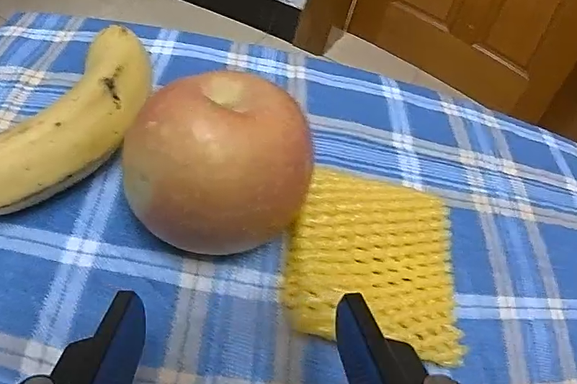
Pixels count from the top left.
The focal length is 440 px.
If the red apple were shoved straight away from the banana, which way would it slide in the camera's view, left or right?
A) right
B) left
A) right
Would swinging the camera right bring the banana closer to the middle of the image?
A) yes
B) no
B) no
